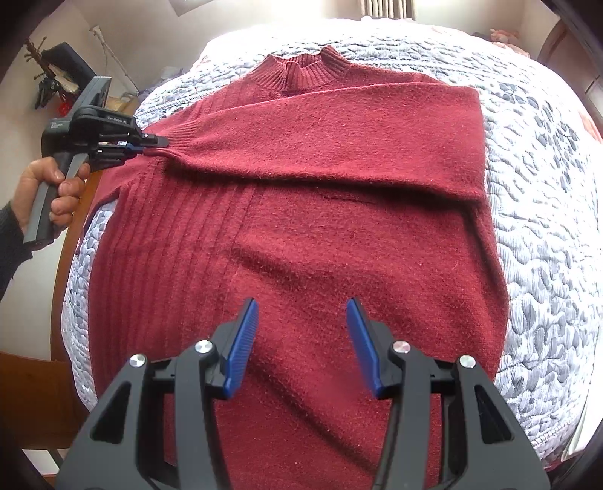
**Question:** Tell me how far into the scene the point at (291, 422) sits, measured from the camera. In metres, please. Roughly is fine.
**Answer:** ~0.15 m.

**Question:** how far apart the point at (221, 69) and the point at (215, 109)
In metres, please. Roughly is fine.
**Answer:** ~0.14 m.

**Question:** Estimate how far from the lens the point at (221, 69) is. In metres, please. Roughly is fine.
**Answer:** ~0.33 m.

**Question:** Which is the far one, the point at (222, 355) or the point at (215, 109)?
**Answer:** The point at (215, 109).

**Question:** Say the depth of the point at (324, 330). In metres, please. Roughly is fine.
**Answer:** ~0.16 m.

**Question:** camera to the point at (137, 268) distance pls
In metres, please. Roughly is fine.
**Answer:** ~0.22 m.

